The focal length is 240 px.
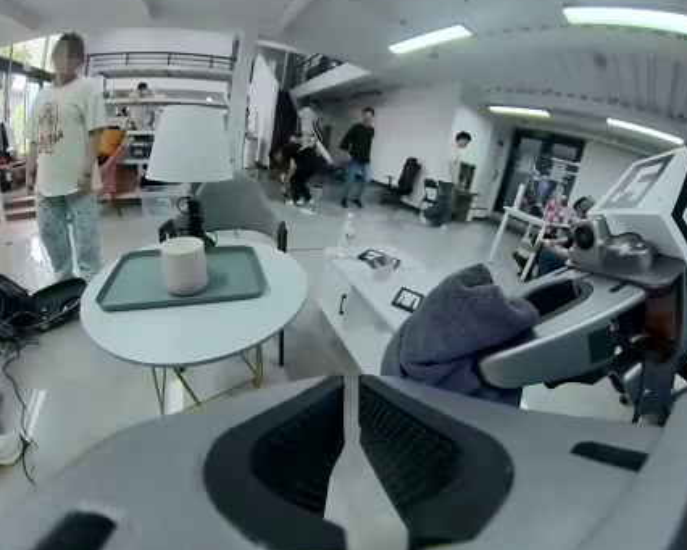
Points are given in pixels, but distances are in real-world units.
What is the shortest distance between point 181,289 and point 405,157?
5410mm

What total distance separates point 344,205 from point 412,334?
4.351 m

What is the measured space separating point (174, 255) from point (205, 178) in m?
0.196

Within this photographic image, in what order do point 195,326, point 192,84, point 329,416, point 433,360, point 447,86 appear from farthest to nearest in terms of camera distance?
1. point 447,86
2. point 192,84
3. point 195,326
4. point 433,360
5. point 329,416

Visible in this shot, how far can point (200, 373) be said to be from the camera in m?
0.946

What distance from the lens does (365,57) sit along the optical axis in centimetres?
329.9

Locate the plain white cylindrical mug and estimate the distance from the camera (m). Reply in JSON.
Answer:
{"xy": [184, 265], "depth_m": 0.404}

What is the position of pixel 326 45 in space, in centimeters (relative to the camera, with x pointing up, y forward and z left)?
(372.0, 301.4, 29.5)

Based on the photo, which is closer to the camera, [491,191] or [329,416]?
[329,416]

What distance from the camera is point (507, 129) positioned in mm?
4606

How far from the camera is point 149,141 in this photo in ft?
8.312

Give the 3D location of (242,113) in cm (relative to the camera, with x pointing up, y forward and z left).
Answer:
(234.0, 299.1, 149.2)

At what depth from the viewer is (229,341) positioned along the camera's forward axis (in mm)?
361

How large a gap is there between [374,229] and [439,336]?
3.379 meters

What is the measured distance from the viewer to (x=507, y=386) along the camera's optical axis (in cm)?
11.2

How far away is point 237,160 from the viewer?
3251 millimetres

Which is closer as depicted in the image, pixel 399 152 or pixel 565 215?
pixel 565 215

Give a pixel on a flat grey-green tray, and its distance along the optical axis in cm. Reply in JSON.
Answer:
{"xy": [237, 281], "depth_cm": 50.9}

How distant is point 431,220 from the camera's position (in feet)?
14.898
